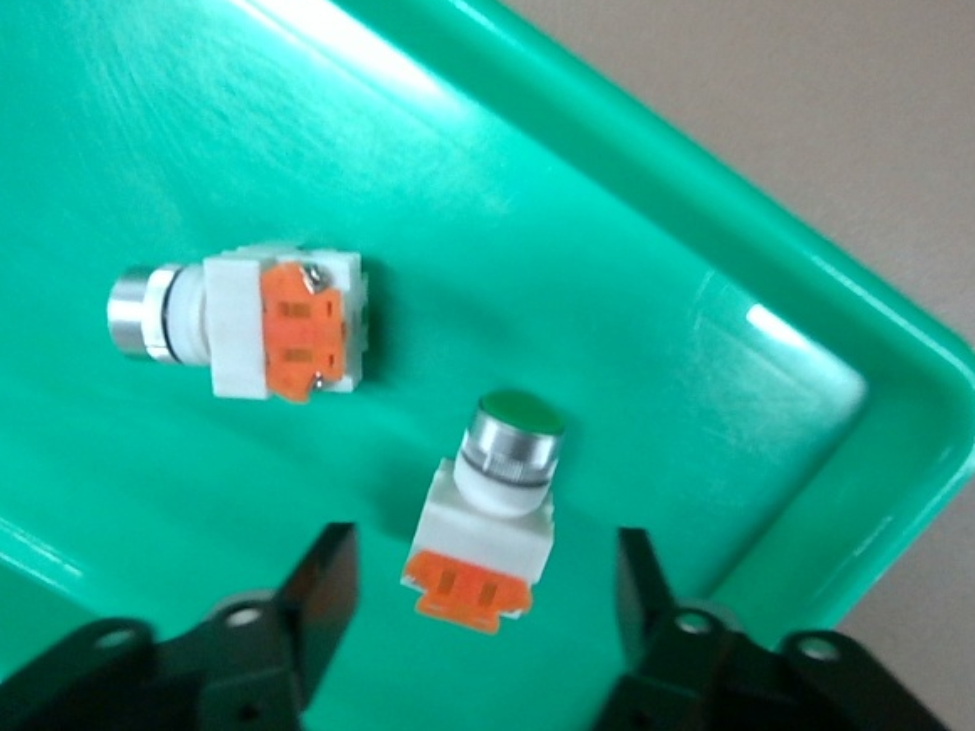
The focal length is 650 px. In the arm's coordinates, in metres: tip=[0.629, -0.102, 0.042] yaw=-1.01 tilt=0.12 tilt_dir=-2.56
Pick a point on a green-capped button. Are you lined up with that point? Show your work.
Green-capped button: pixel (493, 513)
Going straight down, the gripper lands at: (488, 550)
Error right in the image ≈ 0.001 m
Error up in the image ≈ 0.010 m
Image right, in the arm's axes = (cos(yaw), sin(yaw)) = (cos(-1.01), sin(-1.01)) = (0.532, -0.847)
Image up, in the arm's axes = (-sin(yaw), cos(yaw)) = (0.847, 0.532)
Move = error right · image right + error up · image up = 0.001 · (0.532, -0.847) + 0.010 · (0.847, 0.532) = (0.009, 0.004) m
New position = tip + move = (0.629, -0.102) + (0.009, 0.004) = (0.638, -0.098) m
Distance to move = √(0.009² + 0.004²) = 0.010 m
Lined up (within 0.02 m)? 0.010 < 0.02, so yes
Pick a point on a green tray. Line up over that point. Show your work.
Green tray: pixel (187, 93)
Going straight down, the gripper lands at: (488, 550)
Error right in the image ≈ -0.081 m
Error up in the image ≈ 0.124 m
Image right, in the arm's axes = (cos(yaw), sin(yaw)) = (cos(-1.01), sin(-1.01)) = (0.532, -0.847)
Image up, in the arm's axes = (-sin(yaw), cos(yaw)) = (0.847, 0.532)
Move = error right · image right + error up · image up = -0.081 · (0.532, -0.847) + 0.124 · (0.847, 0.532) = (0.062, 0.135) m
New position = tip + move = (0.629, -0.102) + (0.062, 0.135) = (0.691, 0.033) m
Distance to move = √(0.062² + 0.135²) = 0.149 m
Lined up already (within 0.02 m)? 0.149 ≥ 0.02, so no
